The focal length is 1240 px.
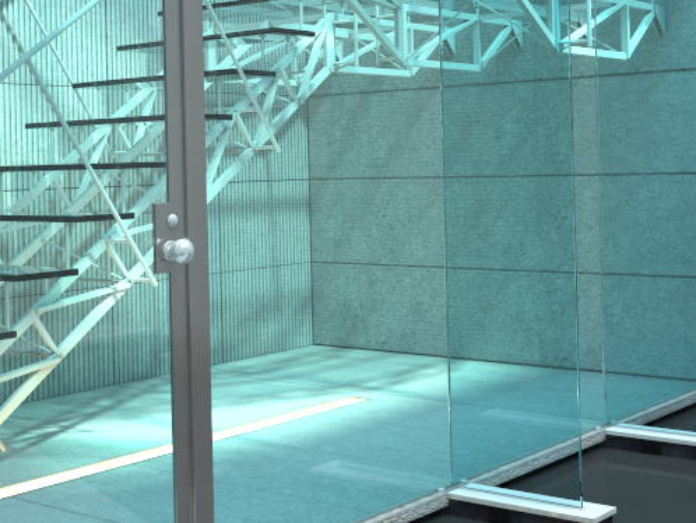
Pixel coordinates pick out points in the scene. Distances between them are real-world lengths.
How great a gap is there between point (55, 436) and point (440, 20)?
1617mm

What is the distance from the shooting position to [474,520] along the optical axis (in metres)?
3.32

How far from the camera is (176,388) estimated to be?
257cm

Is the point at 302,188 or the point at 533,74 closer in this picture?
the point at 302,188

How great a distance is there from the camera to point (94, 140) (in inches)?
93.2

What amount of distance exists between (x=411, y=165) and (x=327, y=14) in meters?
0.50

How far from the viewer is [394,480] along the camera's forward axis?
3211mm

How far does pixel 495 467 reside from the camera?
131 inches

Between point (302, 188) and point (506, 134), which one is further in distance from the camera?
point (506, 134)

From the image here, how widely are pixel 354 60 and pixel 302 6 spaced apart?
231 millimetres

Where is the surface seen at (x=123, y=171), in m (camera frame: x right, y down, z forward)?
(-0.44, -0.18, 2.43)

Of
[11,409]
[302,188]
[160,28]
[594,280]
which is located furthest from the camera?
[594,280]

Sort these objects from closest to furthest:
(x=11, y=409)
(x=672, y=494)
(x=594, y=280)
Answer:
(x=11, y=409) → (x=672, y=494) → (x=594, y=280)

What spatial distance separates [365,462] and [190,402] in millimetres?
658

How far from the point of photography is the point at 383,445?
3.17 m

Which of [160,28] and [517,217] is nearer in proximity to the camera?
[160,28]

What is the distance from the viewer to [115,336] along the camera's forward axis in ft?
7.97

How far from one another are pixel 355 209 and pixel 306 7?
511 millimetres

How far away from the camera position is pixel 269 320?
2798 mm

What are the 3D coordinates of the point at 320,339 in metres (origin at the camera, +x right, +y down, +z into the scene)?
(-0.07, 0.18, 2.95)

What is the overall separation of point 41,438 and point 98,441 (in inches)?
5.7

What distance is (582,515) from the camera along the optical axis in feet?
10.3

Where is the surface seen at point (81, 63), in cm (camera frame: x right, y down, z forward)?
(-51, -38, 233)
